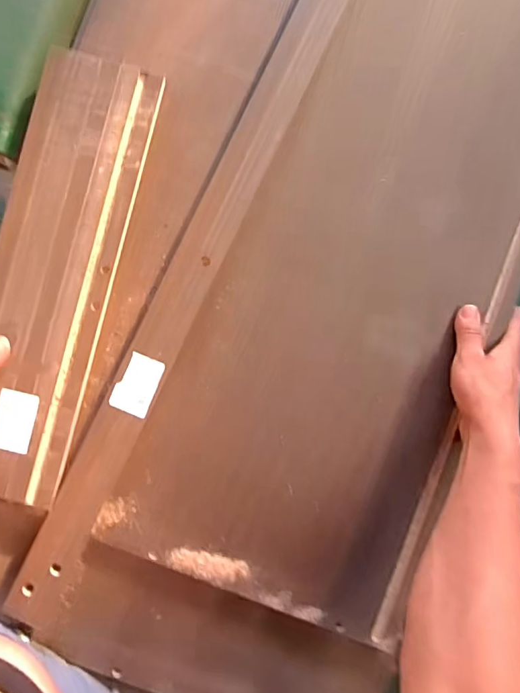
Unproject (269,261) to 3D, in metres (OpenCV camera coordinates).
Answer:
(0.006, -0.098, 0.524)

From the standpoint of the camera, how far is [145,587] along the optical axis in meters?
0.547

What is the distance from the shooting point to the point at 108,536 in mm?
514

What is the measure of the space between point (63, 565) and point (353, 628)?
1.055 feet

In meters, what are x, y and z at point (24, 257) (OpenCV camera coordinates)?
(-0.253, -0.097, 0.465)

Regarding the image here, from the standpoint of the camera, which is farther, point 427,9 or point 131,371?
point 427,9

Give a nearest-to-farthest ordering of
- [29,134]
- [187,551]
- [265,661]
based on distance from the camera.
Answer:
[29,134] → [187,551] → [265,661]

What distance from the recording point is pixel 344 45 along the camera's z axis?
51.9 centimetres

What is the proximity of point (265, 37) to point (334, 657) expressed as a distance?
0.703 meters

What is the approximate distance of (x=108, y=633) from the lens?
546 millimetres

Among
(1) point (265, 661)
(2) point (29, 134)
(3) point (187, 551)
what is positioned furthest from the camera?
(1) point (265, 661)

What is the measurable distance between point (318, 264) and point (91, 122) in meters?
0.295

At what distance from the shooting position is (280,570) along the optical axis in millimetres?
550

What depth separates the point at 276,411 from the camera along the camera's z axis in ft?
1.780

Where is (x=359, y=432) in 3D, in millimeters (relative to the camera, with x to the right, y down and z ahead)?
(106, 91, 566)

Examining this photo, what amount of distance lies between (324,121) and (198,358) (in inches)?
11.75

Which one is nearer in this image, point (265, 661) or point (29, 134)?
point (29, 134)

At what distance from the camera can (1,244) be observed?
462 mm

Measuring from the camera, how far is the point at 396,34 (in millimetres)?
535

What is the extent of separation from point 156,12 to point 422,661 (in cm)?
67.2

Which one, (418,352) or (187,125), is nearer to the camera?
(187,125)

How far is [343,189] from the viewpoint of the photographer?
53.3cm

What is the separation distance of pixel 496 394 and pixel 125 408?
36.7 centimetres
